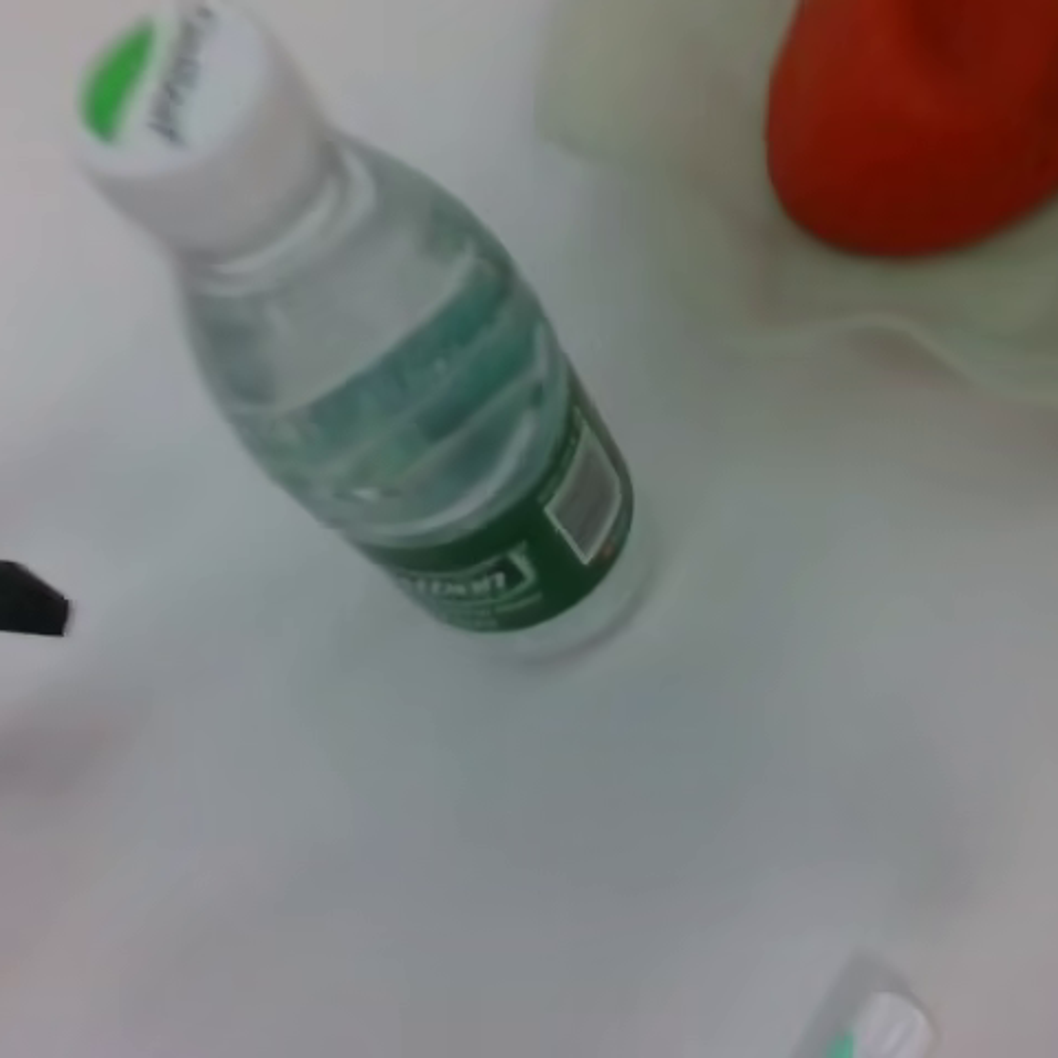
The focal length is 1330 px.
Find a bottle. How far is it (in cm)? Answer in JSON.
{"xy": [404, 419], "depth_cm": 22.3}
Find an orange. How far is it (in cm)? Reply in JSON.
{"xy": [944, 111], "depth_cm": 29.5}
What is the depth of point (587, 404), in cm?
27.0
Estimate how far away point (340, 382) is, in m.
0.214
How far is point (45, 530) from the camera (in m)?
0.380
